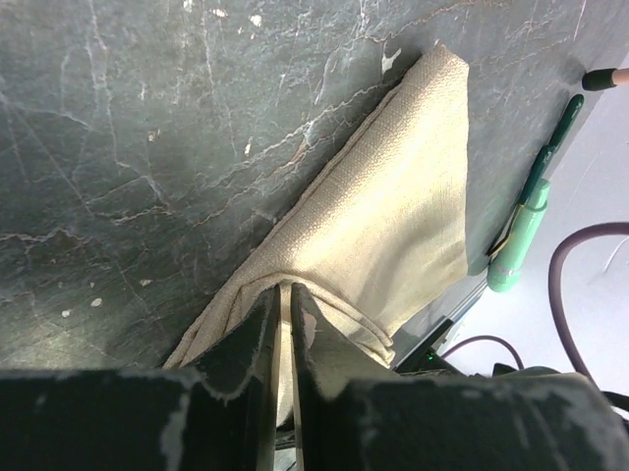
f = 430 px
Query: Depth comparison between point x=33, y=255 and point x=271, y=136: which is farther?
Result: point x=271, y=136
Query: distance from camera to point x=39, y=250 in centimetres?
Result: 8.3 centimeters
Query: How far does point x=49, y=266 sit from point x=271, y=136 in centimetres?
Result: 6.5 centimeters
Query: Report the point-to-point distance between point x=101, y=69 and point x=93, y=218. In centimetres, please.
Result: 3.2 centimeters
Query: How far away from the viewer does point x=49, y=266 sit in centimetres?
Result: 8.7 centimeters
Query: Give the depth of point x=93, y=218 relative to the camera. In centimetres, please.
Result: 8.9 centimeters
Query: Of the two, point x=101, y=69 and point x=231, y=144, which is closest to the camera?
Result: point x=101, y=69
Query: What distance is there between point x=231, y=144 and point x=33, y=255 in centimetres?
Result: 5.2 centimeters
